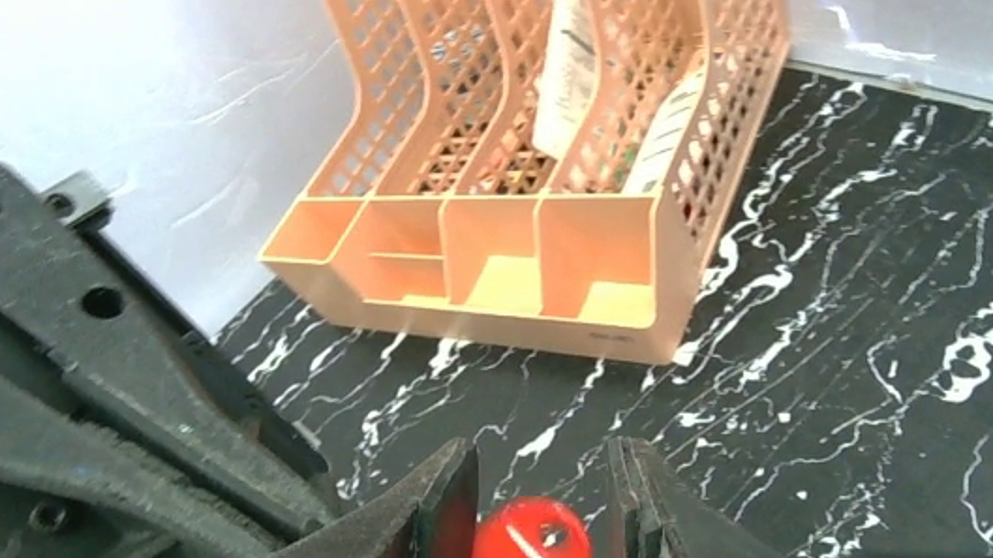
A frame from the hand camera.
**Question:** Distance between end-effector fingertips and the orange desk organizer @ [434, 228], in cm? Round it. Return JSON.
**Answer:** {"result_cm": 42}

